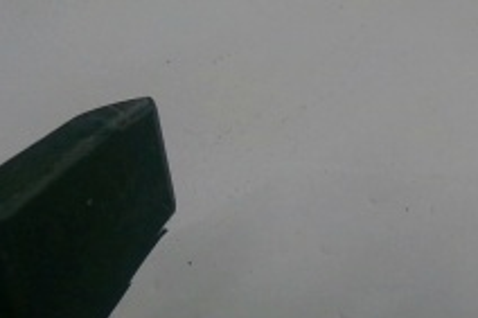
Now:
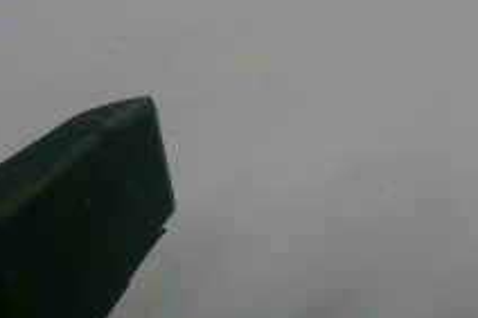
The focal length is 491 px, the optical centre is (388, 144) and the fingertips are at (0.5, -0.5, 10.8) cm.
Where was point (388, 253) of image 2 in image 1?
[416, 269]
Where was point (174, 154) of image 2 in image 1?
[218, 172]
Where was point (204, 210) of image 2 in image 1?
[248, 227]
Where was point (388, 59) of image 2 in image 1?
[413, 87]
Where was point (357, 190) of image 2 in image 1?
[386, 210]
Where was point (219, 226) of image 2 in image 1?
[261, 241]
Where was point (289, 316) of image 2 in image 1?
out of view
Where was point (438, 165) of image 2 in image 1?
[460, 188]
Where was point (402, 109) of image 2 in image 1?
[426, 134]
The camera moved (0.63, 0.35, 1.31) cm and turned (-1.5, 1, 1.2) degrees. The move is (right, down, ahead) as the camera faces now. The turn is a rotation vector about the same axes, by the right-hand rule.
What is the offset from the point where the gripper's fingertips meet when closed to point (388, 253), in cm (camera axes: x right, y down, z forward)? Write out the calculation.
Match in image 1: (416, 269)
Lens distortion: small
Corrected for the turn = (416, 269) rotated by (1.5, -1, -1.2) degrees = (410, 255)
Parallax in x = 410 - 388 = 22 px
Pixels from centre = 410 - 388 = 22 px
Depth = (focal length × move right - pixels from centre × move ahead) / parallax = (491 × 0.63 - 22 × 1.31) / 22 = (309.33 - 28.82) / 22 = 280.51 / 22 = 12.8 cm
Right of the camera = (x - centre x) × depth / focal length = (388 - 388) × 12.8 / 491 = 0.0 cm
Down from the camera = (y - centre y) × depth / focal length = (253 - 144) × 12.8 / 491 = 2.8 cm
Offset = (right, down, depth) - fingertips = (0.0, 2.8, 12.8) - (0.5, -0.5, 10.8) = (-0.5, 3.3, 2.0) cm
Between the fingers? no
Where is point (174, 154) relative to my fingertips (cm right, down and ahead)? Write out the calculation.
Match in image 1: (218, 172)
Lens distortion: small
Corrected for the turn = (218, 172) rotated by (1.5, -1, -1.2) degrees = (209, 163)
Parallax in x = 209 - 174 = 35 px
Pixels from centre = 209 - 388 = -179 px
Depth = (focal length × move right - pixels from centre × move ahead) / parallax = (491 × 0.63 - (-179) × 1.31) / 35 = (309.33 - (-234.49)) / 35 = 543.82 / 35 = 15.5 cm
Right of the camera = (x - centre x) × depth / focal length = (174 - 388) × 15.5 / 491 = -6.8 cm
Down from the camera = (y - centre y) × depth / focal length = (154 - 144) × 15.5 / 491 = 0.3 cm
Offset = (right, down, depth) - fingertips = (-6.8, 0.3, 15.5) - (0.5, -0.5, 10.8) = (-7.3, 0.8, 4.7) cm
Between the fingers? no
